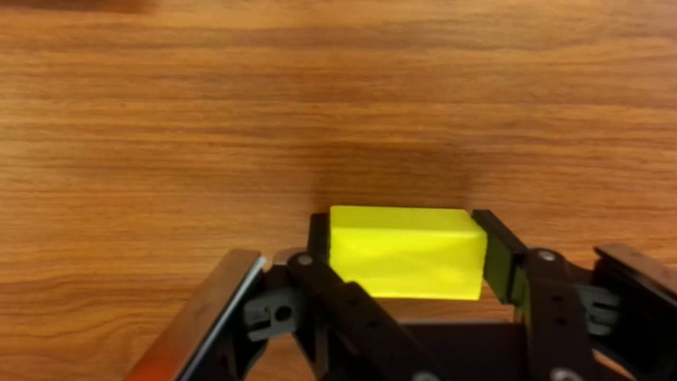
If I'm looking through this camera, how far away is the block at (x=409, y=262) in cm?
14 centimetres
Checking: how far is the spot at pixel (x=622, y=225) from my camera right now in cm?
18 centimetres
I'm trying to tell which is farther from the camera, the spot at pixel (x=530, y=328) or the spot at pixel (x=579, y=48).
The spot at pixel (x=579, y=48)
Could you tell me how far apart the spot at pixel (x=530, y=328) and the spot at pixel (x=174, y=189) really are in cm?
15 centimetres
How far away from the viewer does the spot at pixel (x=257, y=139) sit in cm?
16 centimetres
